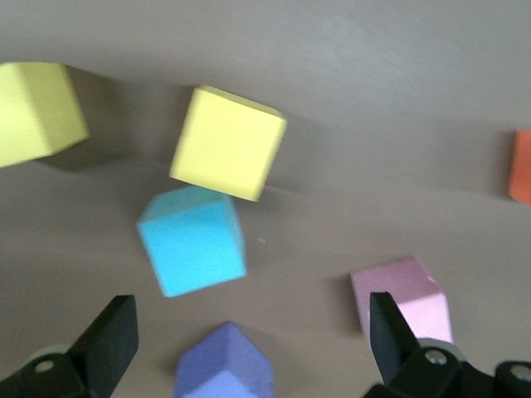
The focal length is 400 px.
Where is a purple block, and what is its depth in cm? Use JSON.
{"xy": [223, 367], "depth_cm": 30.5}
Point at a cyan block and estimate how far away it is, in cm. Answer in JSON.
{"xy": [193, 240], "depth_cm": 27.1}
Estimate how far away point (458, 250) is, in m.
0.355
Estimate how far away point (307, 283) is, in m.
0.351
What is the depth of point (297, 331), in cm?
36.1
